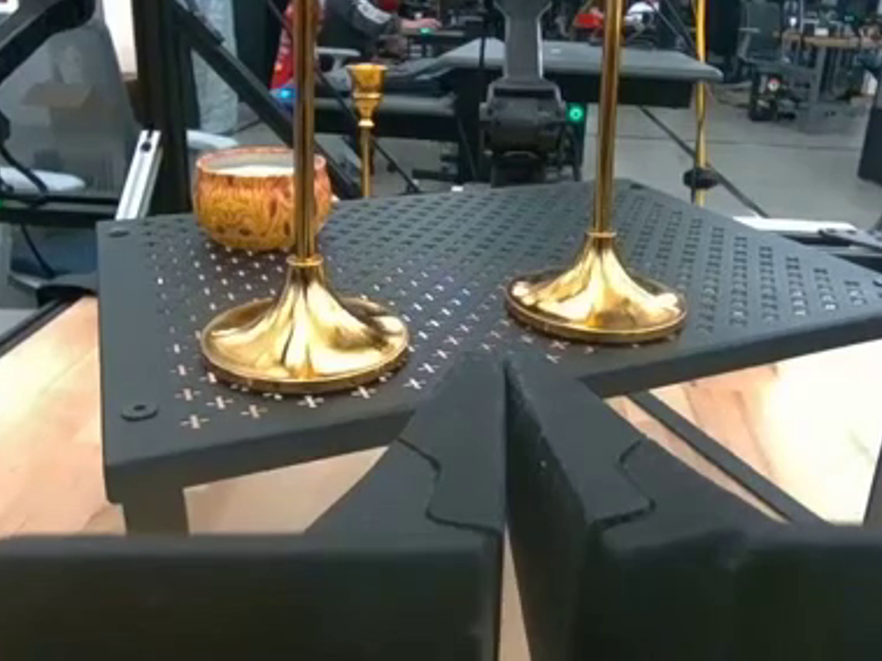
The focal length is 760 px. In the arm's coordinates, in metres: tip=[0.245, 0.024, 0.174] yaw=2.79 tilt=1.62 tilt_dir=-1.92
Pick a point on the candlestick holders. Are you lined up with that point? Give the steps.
Candlestick holders: pixel (301, 327)
Spot straight below the gripper: below the image
Gap right in the image ≈ -0.047 m
Gap up in the image ≈ 0.115 m
Image right, in the arm's axes = (cos(yaw), sin(yaw)) = (cos(2.79), sin(2.79)) = (-0.939, 0.344)
Image up, in the arm's axes = (-sin(yaw), cos(yaw)) = (-0.344, -0.939)
Move = gap right × image right + gap up × image up = -0.047 × (-0.939, 0.344) + 0.115 × (-0.344, -0.939) = (0.005, -0.124) m
Goal = tip + move = (0.245, 0.024) + (0.005, -0.124) = (0.250, -0.100) m
Length of the move = √(0.005² + (-0.124)²) = 0.124 m
Lined up (within 0.02 m)? 0.124 ≥ 0.02, so no
